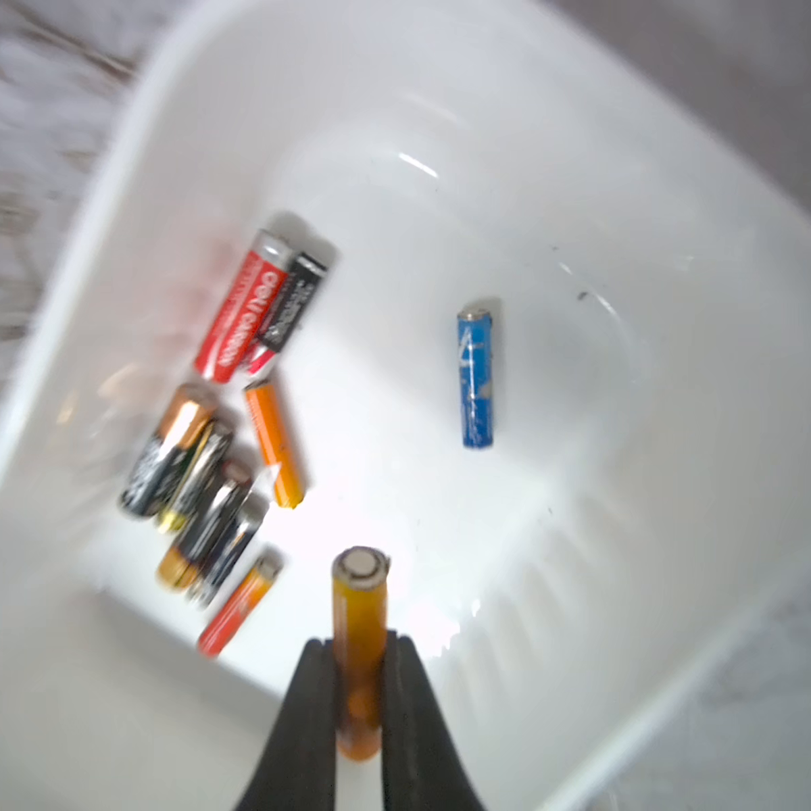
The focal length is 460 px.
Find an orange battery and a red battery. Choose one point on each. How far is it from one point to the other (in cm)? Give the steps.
Orange battery: pixel (259, 392), depth ≈ 15.6 cm
Red battery: pixel (259, 277), depth ≈ 14.3 cm
Offset across the image ≈ 3.4 cm
Depth offset = 15.6 - 14.3 = 1.3 cm
Straight-line distance = √(offset across the image² + depth offset²) = √(3.4² + 1.3²) = 3.6 cm
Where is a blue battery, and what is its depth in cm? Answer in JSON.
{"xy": [476, 319], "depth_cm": 14.6}
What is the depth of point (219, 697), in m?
0.192
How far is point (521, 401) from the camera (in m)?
0.157
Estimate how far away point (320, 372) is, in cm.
16.0
